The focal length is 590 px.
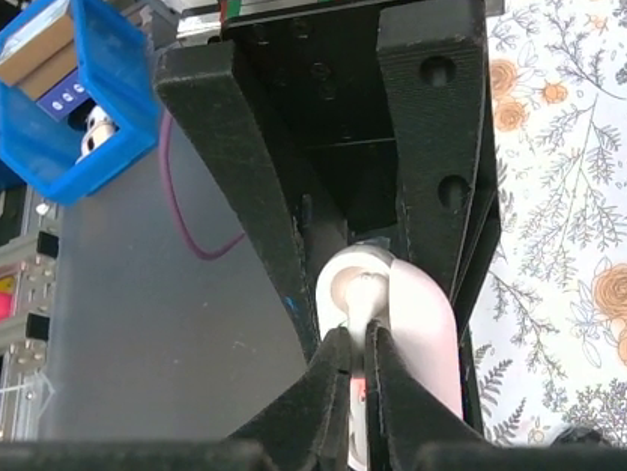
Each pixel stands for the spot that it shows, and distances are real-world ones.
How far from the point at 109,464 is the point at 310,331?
138mm

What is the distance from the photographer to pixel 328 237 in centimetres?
18.6

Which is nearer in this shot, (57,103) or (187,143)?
(187,143)

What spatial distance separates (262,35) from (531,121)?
0.39 m

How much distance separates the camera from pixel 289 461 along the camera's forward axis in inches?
2.71

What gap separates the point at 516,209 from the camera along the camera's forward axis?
0.46 m

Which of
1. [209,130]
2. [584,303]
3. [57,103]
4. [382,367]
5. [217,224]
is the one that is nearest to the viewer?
[382,367]

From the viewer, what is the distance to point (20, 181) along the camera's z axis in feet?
7.87

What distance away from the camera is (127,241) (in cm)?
70.6

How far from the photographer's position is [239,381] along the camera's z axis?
55.0 cm

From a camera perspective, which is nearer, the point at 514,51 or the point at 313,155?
the point at 313,155

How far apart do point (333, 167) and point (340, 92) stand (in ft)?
0.11

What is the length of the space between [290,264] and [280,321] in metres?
0.39

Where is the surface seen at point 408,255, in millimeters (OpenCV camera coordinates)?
(25, 5, 157)

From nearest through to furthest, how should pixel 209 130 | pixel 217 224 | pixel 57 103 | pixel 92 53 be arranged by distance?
pixel 209 130 → pixel 217 224 → pixel 92 53 → pixel 57 103

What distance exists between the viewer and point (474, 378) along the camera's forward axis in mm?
429

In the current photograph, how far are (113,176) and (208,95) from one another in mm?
650

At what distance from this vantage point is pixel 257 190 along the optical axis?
15.8 centimetres

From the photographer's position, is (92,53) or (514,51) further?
(92,53)

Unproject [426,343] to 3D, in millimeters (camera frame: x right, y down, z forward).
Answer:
(27, 26, 140)

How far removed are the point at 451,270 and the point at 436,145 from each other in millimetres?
36

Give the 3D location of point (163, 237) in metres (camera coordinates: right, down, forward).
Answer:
(-0.165, 0.002, 0.673)

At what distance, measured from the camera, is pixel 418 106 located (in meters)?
0.13
